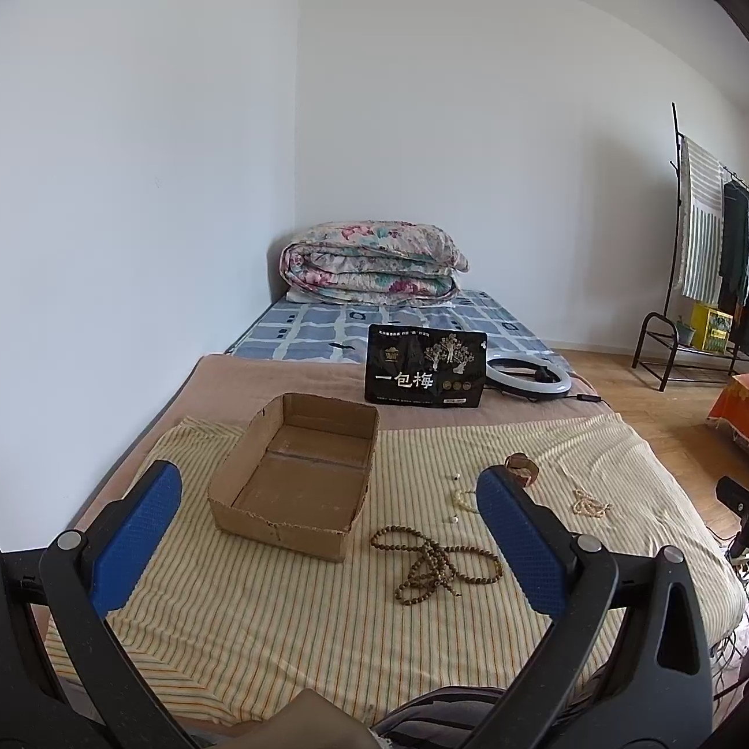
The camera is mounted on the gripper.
<question>Does the width of the cardboard box at x=290, y=485 exceed 300 millimetres? Write 1 for yes and 0 for no.</question>
<answer>0</answer>
<question>what is distance of the cardboard box at x=290, y=485 to the camera</question>
<answer>463 millimetres</answer>
<question>I'd like the distance from the camera to the striped bedspread at x=230, y=624.</question>
<answer>275 millimetres</answer>
